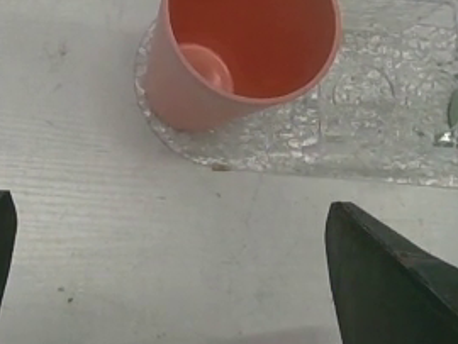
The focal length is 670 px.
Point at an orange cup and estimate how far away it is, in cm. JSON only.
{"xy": [248, 26], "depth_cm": 39.4}
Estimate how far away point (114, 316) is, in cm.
40.0
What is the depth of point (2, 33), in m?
0.41
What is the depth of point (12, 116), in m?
0.41
